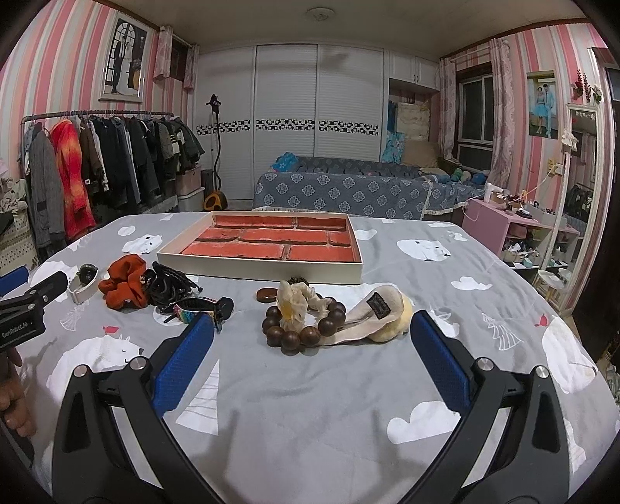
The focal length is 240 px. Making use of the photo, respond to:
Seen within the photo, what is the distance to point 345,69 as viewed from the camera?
2802mm

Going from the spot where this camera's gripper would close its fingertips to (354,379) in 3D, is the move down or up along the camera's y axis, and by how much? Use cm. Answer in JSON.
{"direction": "down", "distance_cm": 8.2}

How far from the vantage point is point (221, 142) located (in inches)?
128.59

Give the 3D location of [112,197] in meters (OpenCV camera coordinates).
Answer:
(-1.555, -0.387, 1.380)

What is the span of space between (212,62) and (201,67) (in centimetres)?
19.4

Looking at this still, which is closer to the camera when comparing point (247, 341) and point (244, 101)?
point (247, 341)

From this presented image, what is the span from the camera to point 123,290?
243 mm

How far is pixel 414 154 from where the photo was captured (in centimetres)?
329.6

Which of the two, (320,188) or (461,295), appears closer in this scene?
(461,295)

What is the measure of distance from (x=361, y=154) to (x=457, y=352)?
3.686 metres

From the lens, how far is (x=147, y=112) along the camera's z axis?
1720 mm

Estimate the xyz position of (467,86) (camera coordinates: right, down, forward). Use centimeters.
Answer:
(234.0, -238.1, 236.2)

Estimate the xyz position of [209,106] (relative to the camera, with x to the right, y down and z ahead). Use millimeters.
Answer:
(-1551, -2165, 3002)

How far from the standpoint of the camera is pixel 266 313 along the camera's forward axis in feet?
0.867

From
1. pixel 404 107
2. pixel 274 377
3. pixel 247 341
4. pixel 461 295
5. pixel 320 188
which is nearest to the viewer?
pixel 274 377

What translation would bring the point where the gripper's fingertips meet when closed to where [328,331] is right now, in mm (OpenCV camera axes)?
(16, 44, 88)

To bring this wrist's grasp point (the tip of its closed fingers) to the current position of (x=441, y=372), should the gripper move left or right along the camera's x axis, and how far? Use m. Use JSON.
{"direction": "right", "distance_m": 0.047}

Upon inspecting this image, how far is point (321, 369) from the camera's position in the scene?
20.0 cm

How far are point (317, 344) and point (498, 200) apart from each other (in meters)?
1.960

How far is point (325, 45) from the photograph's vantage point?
2622 millimetres

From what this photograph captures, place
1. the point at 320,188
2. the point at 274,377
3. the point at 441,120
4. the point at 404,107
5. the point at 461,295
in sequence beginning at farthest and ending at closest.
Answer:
1. the point at 404,107
2. the point at 441,120
3. the point at 320,188
4. the point at 461,295
5. the point at 274,377

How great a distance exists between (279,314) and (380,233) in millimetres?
328

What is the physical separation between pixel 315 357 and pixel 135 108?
2947mm

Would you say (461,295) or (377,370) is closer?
(377,370)

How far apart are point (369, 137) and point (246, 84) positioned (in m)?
2.042

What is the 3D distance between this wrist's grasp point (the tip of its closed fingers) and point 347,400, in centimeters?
10.3

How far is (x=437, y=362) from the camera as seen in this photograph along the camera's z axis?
73 mm
